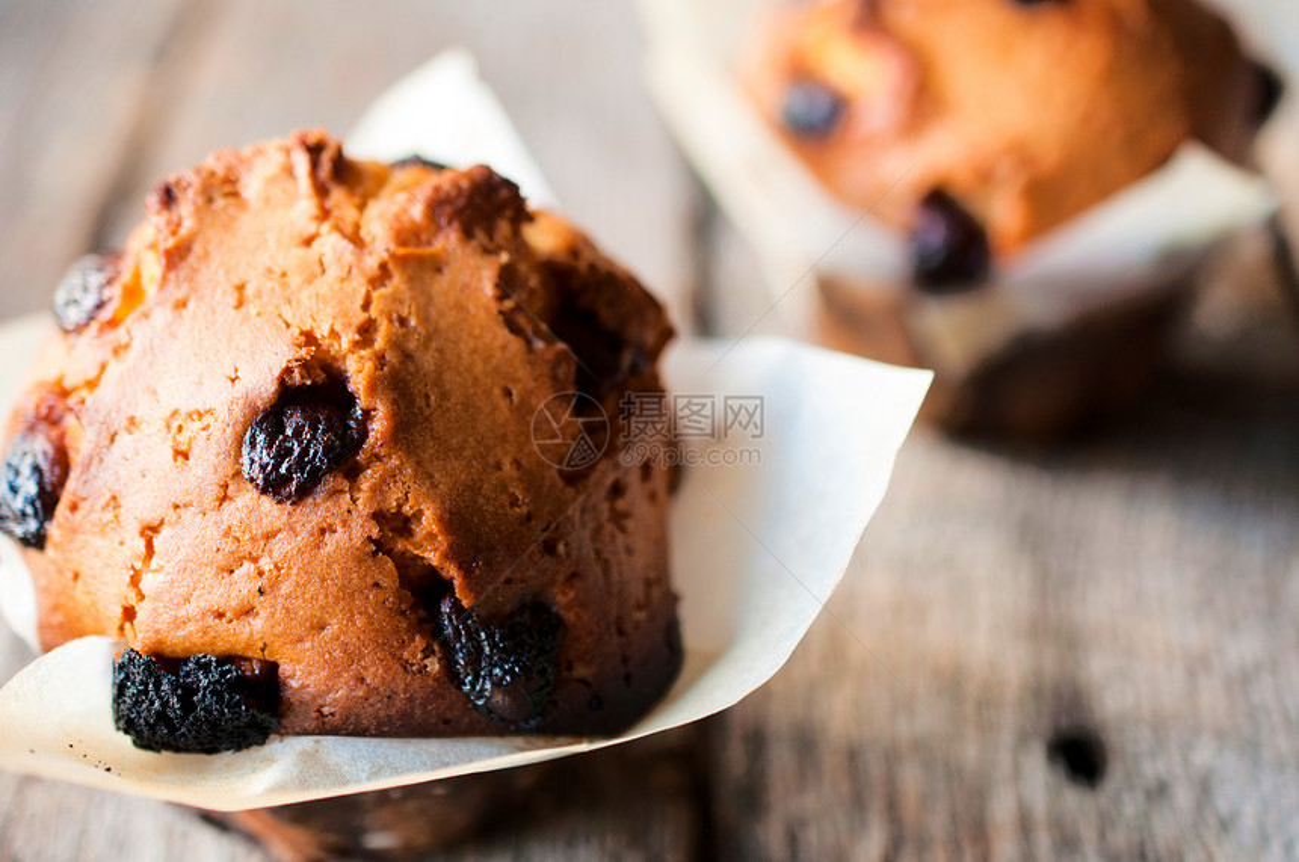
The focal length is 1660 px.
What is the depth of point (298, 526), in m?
0.161
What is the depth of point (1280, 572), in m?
0.232
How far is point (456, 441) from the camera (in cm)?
16.4
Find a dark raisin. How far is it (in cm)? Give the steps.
Pixel: (195, 702)
Edges: (114, 698), (278, 707)
Span in the image = sqrt((278 - 114)**2 + (707 - 698)**2) = 164 px
Physical span ~ 1.6 cm
Depth = focal length * physical span / span in the image = 1660 * 1.6 / 164 = 16.2 cm
